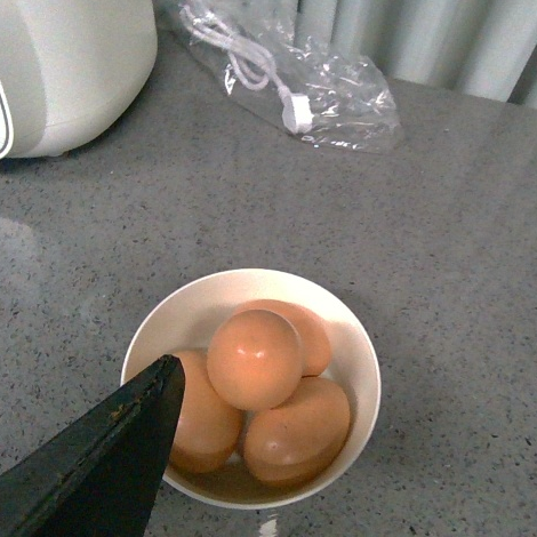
camera to the egg seen at (x=256, y=357) distance pls
Tell me briefly. It's 0.18 m away.
camera to the white bowl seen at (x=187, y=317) distance pls
Tell me briefly. It's 0.23 m away.
Does the end effector have to travel left to line up with the white bowl? (Y/N) Y
Sideways, where's the egg seen at (x=256, y=357) compared to the fingertips? Reply in plain English. 0.03 m to the left to line up with the egg seen at (x=256, y=357).
